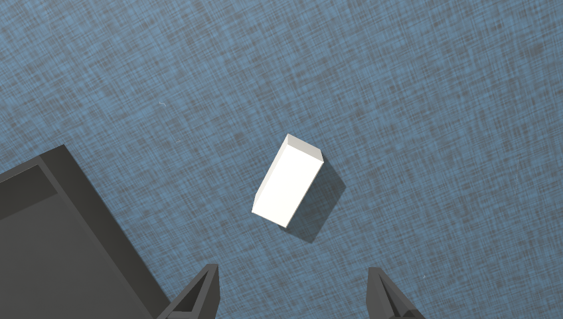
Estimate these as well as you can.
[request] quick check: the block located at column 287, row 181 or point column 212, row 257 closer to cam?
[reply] block located at column 287, row 181
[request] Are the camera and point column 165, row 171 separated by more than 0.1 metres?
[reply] Yes
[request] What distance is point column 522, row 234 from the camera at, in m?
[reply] 0.23
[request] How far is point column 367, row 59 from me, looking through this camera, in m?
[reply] 0.20
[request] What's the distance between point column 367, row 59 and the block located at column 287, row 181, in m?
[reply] 0.08
